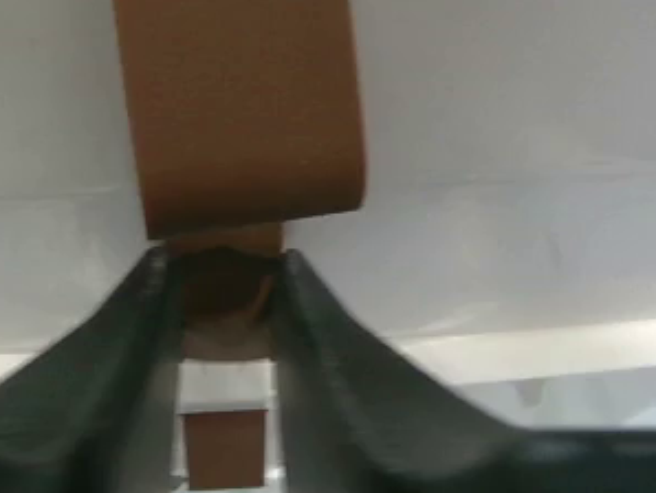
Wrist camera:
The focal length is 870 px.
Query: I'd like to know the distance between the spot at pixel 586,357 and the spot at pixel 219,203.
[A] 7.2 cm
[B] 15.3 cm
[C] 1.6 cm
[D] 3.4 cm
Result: B
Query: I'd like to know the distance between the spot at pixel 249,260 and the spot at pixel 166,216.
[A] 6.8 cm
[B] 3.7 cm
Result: A
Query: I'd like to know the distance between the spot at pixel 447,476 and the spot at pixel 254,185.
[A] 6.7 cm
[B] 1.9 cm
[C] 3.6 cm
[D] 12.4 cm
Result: C
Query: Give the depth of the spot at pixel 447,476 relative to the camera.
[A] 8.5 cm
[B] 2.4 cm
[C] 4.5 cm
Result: C
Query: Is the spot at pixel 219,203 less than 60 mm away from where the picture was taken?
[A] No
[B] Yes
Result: A
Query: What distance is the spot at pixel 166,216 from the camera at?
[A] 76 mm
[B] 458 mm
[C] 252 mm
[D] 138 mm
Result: A
